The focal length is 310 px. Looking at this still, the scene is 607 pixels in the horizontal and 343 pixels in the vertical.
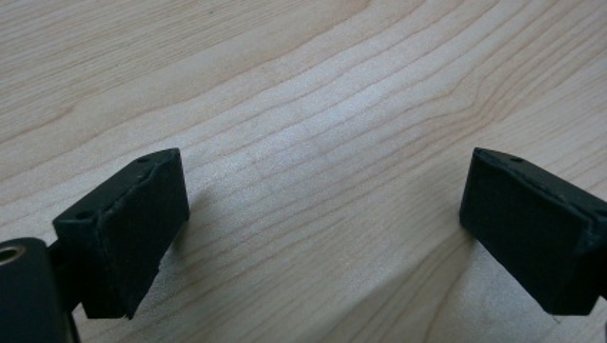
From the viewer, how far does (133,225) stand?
6.6 centimetres

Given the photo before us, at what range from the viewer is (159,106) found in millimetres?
115

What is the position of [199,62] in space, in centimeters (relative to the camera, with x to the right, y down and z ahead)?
(-4.1, -4.4, 12.3)

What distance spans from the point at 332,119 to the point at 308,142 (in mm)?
13

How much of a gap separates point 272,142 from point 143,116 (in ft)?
0.160

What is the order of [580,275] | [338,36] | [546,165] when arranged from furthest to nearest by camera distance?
[338,36] → [546,165] → [580,275]

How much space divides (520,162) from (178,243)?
0.099m

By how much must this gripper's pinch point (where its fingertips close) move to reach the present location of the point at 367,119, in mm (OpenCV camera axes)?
(13, -21, 3)

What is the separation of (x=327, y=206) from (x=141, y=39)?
103 mm

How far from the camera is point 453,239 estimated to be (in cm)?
9.8

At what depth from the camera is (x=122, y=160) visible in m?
0.106

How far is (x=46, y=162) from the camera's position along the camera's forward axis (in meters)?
0.106

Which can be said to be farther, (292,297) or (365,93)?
(365,93)

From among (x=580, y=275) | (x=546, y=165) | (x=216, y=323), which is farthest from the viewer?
(x=546, y=165)

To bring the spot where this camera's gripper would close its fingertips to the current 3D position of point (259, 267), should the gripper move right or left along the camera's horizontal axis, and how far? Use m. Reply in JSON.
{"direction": "left", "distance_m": 0.023}

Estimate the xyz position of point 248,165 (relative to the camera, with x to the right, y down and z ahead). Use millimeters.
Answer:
(-19, -2, 106)

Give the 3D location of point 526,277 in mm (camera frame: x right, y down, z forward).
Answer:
(51, 24, 70)

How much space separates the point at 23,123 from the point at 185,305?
0.090 metres

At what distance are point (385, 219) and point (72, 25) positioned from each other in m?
0.150

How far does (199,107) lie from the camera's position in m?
0.115

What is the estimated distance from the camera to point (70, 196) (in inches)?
3.98

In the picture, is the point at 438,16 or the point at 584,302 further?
the point at 438,16

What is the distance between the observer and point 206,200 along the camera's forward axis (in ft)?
0.333

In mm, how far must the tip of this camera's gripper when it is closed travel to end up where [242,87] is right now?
48

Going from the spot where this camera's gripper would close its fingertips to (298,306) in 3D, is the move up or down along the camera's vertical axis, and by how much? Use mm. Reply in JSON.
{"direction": "down", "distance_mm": 37}

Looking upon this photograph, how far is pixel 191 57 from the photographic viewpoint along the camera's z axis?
0.124 meters

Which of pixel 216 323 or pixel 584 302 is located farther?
pixel 216 323
